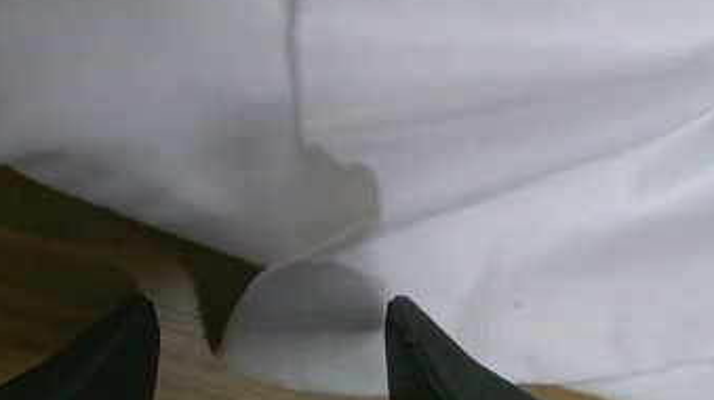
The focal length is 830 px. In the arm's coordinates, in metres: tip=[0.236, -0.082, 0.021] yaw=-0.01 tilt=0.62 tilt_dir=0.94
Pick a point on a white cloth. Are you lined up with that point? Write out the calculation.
White cloth: at (540, 20)
Spot straight below the gripper: (253, 303)
Offset right in the image ≈ 0.049 m
Offset up in the image ≈ 0.050 m
Image right, in the arm's axes = (cos(yaw), sin(yaw)) = (cos(-0.01), sin(-0.01)) = (1.000, -0.010)
Image up, in the arm's axes = (-sin(yaw), cos(yaw)) = (0.010, 1.000)
Move = offset right × image right + offset up × image up = 0.049 × (1.000, -0.010) + 0.050 × (0.010, 1.000) = (0.050, 0.050) m
Target = tip + move = (0.236, -0.082) + (0.050, 0.050) = (0.286, -0.032) m
Length of the move = √(0.050² + 0.050²) = 0.071 m
Lined up (within 0.02 m)? 0.071 ≥ 0.02, so no
